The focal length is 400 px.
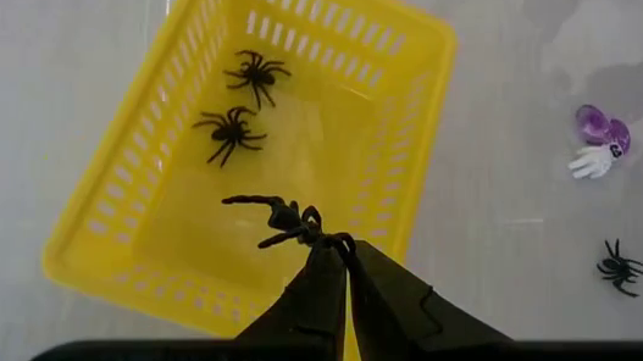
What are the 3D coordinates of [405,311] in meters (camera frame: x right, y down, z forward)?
(0.014, 0.022, 0.067)

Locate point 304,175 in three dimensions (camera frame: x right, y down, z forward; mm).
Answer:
(-9, -3, 200)

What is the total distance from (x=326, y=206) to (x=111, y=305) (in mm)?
107

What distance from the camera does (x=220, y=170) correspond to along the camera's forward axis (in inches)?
7.47

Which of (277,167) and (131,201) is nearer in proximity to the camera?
(131,201)

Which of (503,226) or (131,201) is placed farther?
(503,226)

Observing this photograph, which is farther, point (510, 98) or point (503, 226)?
point (510, 98)

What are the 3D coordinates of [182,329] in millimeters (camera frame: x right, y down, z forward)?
(-61, 66, 171)

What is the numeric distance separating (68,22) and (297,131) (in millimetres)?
124

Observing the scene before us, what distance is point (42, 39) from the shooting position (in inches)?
7.33

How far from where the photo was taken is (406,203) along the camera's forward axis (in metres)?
0.152

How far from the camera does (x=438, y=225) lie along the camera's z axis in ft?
0.703

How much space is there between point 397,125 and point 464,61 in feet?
0.282

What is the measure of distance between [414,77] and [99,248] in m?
0.153

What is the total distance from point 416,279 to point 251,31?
0.167 m

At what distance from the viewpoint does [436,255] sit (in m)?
0.210

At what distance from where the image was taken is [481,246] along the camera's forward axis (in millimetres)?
218

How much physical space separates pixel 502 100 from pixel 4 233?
269mm

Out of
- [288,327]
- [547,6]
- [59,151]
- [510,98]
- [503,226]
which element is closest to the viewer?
[288,327]

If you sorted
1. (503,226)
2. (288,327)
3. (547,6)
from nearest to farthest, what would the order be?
(288,327) → (503,226) → (547,6)

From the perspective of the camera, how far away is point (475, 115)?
0.238 m

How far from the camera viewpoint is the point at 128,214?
0.516 feet

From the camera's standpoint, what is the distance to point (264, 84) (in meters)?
0.205
